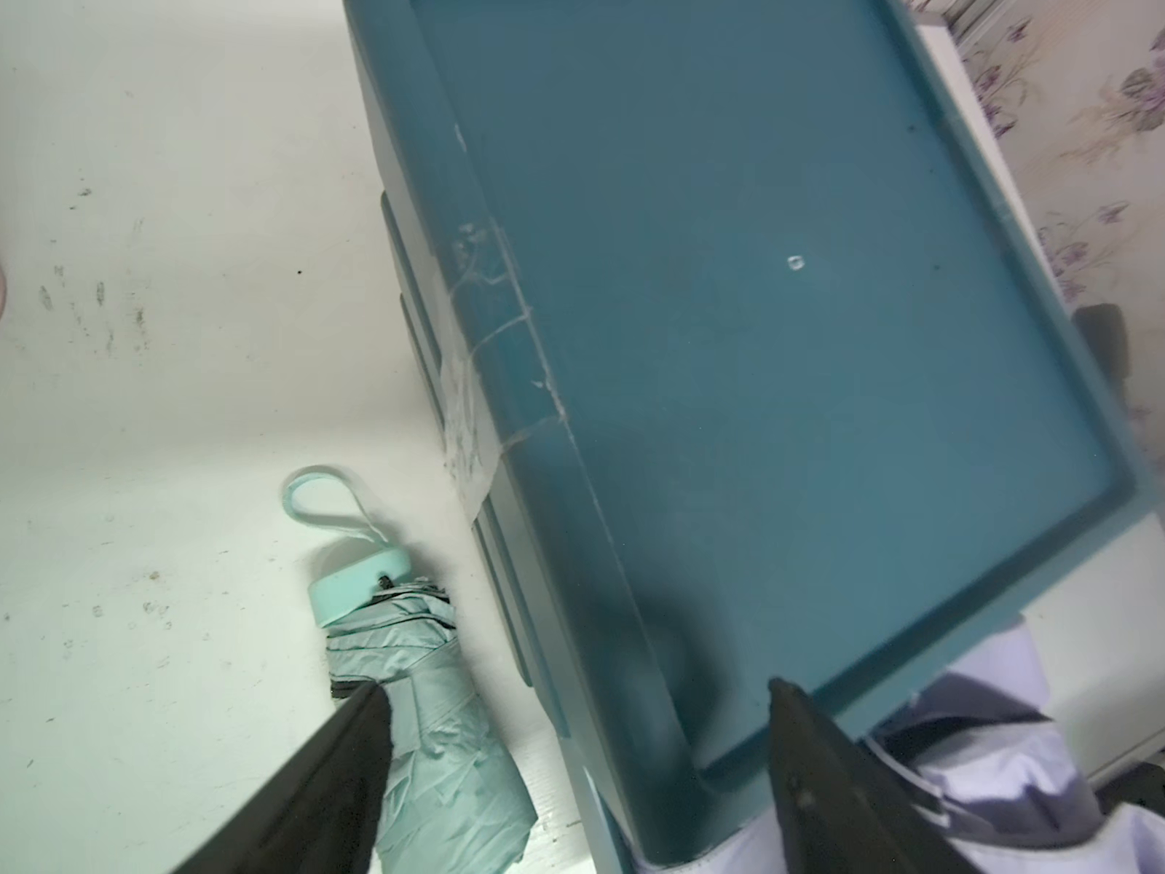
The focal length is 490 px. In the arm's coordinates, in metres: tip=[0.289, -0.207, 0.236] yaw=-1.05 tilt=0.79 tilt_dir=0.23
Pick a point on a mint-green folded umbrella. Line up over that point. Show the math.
Mint-green folded umbrella: at (429, 719)
Where the gripper would land: (588, 708)
Gap right in the picture ≈ -0.030 m
Gap up in the picture ≈ -0.038 m
Picture right, in the arm's axes = (cos(yaw), sin(yaw)) = (cos(-1.05), sin(-1.05)) = (0.498, -0.867)
Picture up, in the arm's axes = (-sin(yaw), cos(yaw)) = (0.867, 0.498)
Move = gap right * picture right + gap up * picture up = -0.030 * (0.498, -0.867) + (-0.038) * (0.867, 0.498) = (-0.048, 0.007) m
Goal = tip + move = (0.289, -0.207) + (-0.048, 0.007) = (0.241, -0.200) m
Distance to move = sqrt((-0.048)^2 + 0.007^2) = 0.049 m
Lined up before moving (within 0.02 m)? 0.049 >= 0.02, so no
